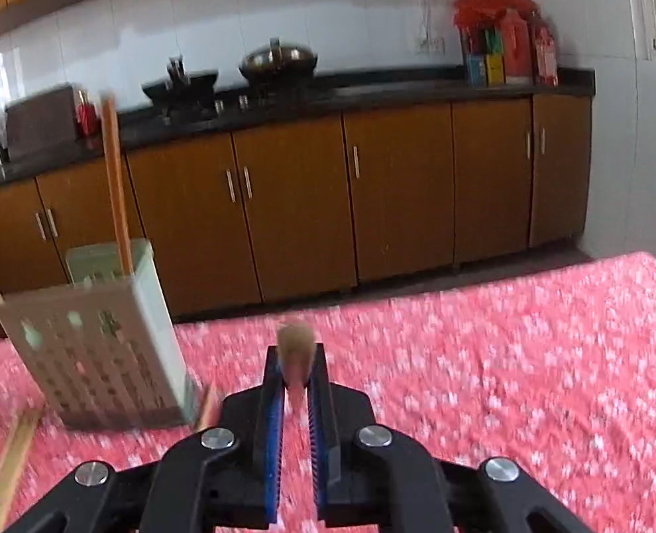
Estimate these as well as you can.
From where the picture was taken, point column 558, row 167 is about 146 centimeters away.
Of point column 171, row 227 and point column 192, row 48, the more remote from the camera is point column 192, row 48.
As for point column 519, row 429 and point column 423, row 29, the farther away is point column 423, row 29.
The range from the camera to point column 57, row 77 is 144 centimeters.
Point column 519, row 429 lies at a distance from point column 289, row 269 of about 124 centimeters.
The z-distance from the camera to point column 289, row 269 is 146 centimeters.
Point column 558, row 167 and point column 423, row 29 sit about 88 centimeters from each other.
